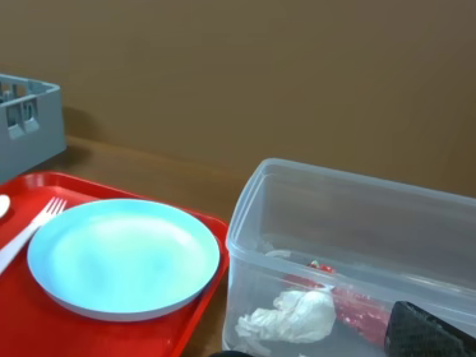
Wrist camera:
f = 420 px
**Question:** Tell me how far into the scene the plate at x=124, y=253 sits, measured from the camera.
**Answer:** about 424 millimetres

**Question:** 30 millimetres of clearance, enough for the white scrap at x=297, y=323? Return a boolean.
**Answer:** false

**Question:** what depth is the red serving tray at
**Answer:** about 308 millimetres

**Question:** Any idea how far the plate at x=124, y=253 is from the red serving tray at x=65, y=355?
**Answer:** about 130 millimetres

